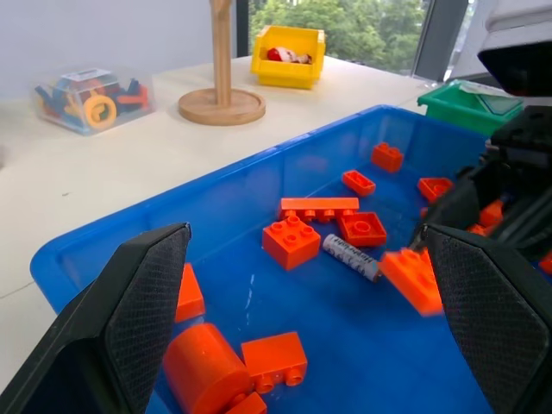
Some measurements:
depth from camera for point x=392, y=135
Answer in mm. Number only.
371
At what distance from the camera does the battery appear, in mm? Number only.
242
